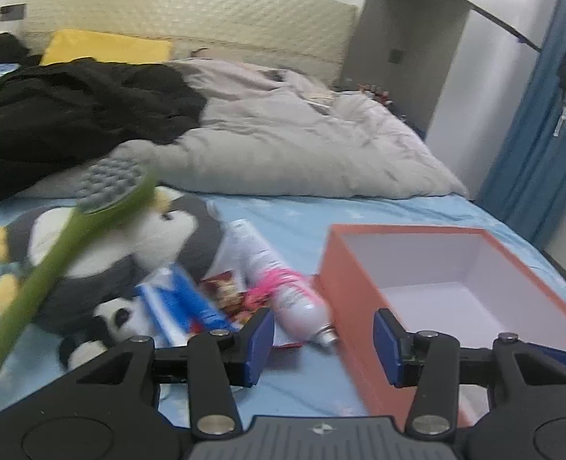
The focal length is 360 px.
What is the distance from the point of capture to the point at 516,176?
2132 mm

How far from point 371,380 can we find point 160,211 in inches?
12.57

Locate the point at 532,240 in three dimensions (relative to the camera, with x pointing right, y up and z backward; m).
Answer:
(1.661, -0.069, -2.029)

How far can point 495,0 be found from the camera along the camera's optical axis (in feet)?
4.787

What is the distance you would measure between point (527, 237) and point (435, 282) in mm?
1959

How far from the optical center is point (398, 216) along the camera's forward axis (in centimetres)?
79.1

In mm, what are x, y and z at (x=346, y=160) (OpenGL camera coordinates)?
(137, 153, -780)

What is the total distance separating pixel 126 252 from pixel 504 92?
234.4cm

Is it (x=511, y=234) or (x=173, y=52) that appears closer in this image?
(x=511, y=234)

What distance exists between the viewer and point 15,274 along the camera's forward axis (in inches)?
14.04

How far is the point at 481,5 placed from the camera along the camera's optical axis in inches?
57.80

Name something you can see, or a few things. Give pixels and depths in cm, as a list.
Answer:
- small panda plush (102,326): 33.1 cm
- orange box (350,296): 42.1 cm
- red snack packet (228,296): 45.0 cm
- yellow pillow (102,48): 139.0 cm
- rumpled grey duvet (301,146): 74.5 cm
- blue curtain (535,121): 191.6 cm

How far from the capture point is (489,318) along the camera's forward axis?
21.15 inches

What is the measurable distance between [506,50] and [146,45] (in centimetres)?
201.4

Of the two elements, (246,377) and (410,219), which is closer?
(246,377)

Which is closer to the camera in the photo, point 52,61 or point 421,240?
point 421,240

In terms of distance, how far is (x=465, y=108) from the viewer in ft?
6.157

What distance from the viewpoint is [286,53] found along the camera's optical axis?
5.985ft
